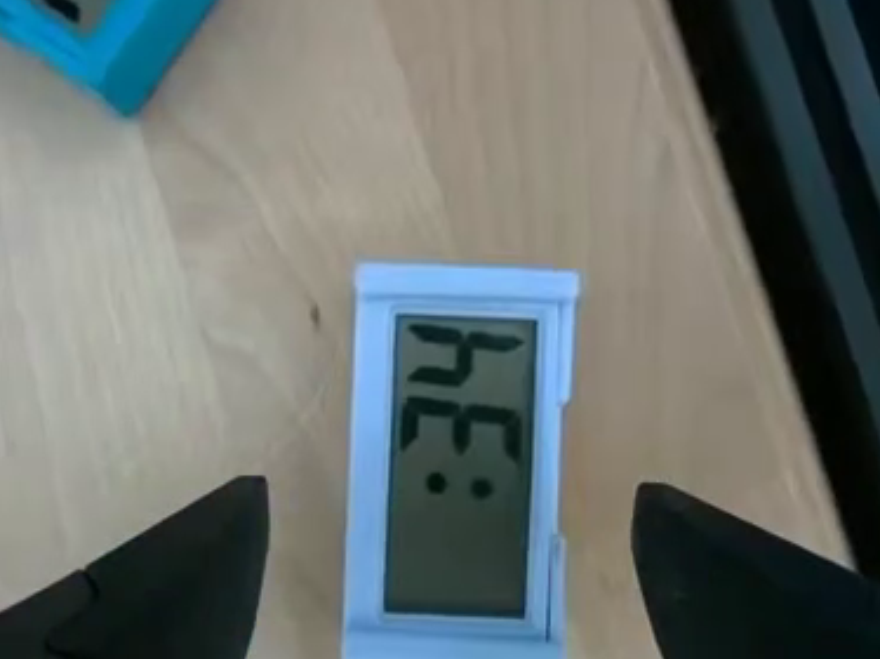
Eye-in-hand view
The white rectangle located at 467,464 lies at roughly 119 mm from the camera.
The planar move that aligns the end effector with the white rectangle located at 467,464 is 4 mm to the right and 2 mm up.
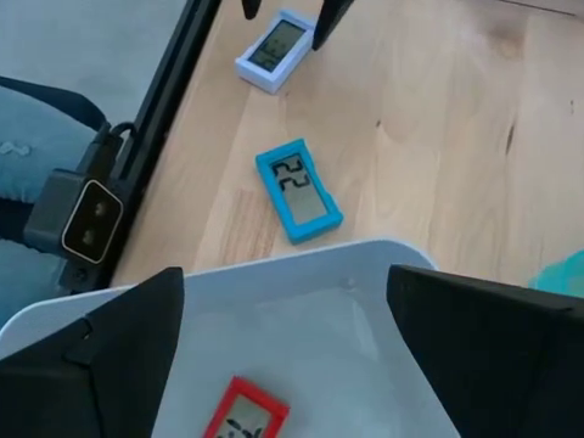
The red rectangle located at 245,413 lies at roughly 213 mm from the camera.
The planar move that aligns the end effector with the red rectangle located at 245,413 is 15 mm to the left and 118 mm down.
